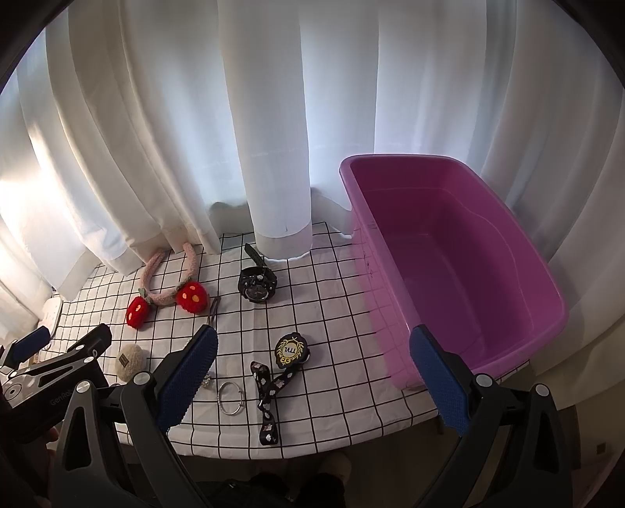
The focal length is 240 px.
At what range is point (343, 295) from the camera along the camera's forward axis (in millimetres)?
428

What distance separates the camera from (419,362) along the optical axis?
0.324 ft

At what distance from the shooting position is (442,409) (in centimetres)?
7.1

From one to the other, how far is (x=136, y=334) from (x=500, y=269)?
2.267 ft

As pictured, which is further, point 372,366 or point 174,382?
point 372,366

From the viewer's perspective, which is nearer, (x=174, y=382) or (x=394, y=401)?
(x=174, y=382)

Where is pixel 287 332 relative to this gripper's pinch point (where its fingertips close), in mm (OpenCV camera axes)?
(-45, 73, 259)

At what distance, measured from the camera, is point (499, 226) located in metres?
0.306

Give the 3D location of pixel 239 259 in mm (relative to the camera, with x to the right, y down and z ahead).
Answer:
(-155, -14, 485)

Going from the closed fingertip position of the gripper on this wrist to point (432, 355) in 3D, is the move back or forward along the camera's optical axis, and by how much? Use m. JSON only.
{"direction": "back", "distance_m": 0.042}

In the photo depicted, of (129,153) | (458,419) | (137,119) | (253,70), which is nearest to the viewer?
(458,419)

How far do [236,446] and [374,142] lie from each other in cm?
53.8

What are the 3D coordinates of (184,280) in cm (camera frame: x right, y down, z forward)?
(-25.0, 2.7, 42.0)

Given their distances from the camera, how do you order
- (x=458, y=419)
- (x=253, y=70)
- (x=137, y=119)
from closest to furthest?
(x=458, y=419) → (x=253, y=70) → (x=137, y=119)

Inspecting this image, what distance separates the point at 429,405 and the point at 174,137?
0.579 meters

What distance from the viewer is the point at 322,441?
10.58 inches

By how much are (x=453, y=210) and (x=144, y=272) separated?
0.670m

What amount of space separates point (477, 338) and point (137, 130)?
2.274ft

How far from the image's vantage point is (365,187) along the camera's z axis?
40.1 centimetres

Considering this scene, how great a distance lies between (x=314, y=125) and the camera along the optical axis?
357mm

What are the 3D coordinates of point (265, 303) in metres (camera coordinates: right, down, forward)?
(-0.087, 0.067, 0.422)

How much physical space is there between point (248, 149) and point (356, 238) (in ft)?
0.769

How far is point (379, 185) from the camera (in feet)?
1.320

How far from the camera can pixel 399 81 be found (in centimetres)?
28.9

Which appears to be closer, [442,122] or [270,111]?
[270,111]

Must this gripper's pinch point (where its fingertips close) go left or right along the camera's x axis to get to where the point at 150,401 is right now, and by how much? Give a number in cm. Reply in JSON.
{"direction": "left", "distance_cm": 5.7}

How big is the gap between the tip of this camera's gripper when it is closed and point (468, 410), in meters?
0.089
